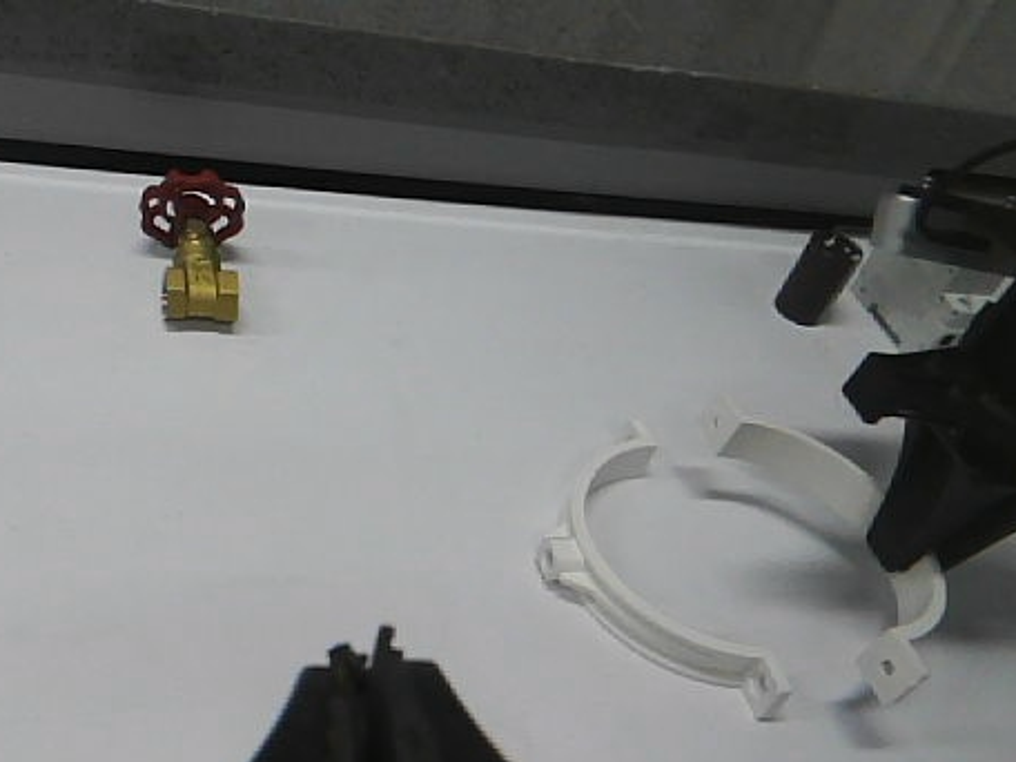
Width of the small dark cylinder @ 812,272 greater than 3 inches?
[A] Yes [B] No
[B] No
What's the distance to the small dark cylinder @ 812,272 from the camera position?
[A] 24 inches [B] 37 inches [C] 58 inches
[A] 24 inches
